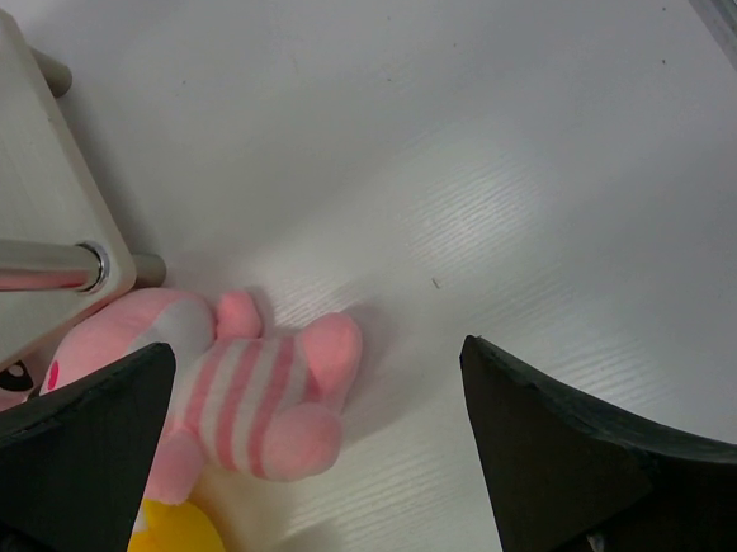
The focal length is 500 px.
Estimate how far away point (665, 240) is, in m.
0.28
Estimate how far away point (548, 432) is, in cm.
8.9
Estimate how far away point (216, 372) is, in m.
0.27
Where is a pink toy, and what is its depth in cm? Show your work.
Position in the image: (256, 402)
Endpoints: (172, 503), (213, 318)
Apparent size = √((213 - 172)² + (503 - 318)²) = 189 px
True size ≈ 10.7 cm
Depth = focal length · true size / apparent size = 500 · 10.7 / 189 = 28.3 cm
